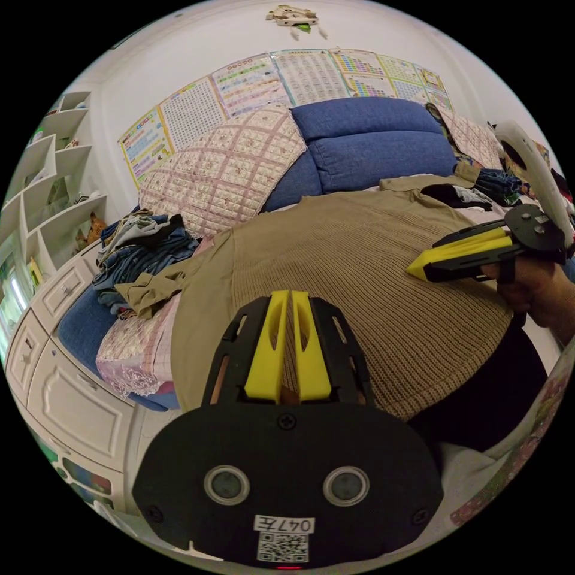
| distance from camera to the spot at x=277, y=257 | 50.5 cm |
| the spot at x=266, y=192 depth estimate | 93.4 cm |
| the spot at x=180, y=384 vs the spot at x=391, y=234 nearer | the spot at x=180, y=384 |
| 3D dist the spot at x=180, y=384 to the spot at x=266, y=192 | 105.2 cm |
| distance from camera to the spot at x=233, y=149 | 82.5 cm |
| camera depth of the spot at x=392, y=207 | 56.8 cm |
| the spot at x=396, y=299 observed depth | 25.8 cm |
